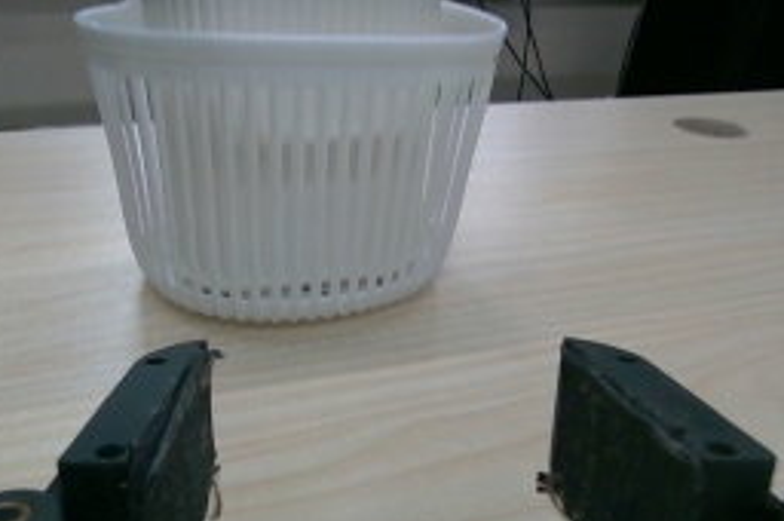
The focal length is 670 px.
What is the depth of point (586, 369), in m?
0.09
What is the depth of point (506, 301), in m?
0.26
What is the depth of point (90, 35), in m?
0.20
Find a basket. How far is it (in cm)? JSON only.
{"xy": [289, 170], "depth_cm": 20.2}
